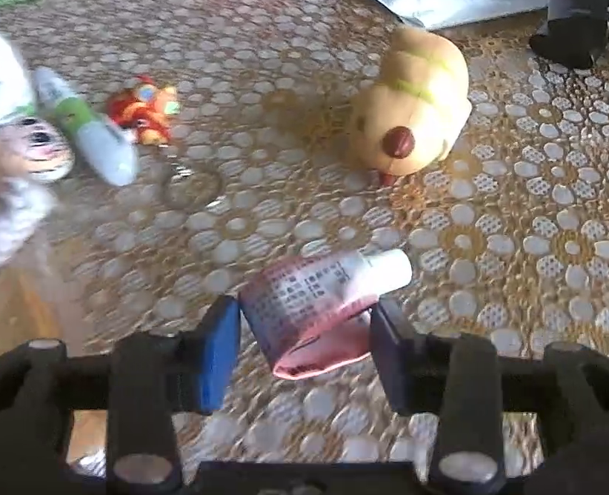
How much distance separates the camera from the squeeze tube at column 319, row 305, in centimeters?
14
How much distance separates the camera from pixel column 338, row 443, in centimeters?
18
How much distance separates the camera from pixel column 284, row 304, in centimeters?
14
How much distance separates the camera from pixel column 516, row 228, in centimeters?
23
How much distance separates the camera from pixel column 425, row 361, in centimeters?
10
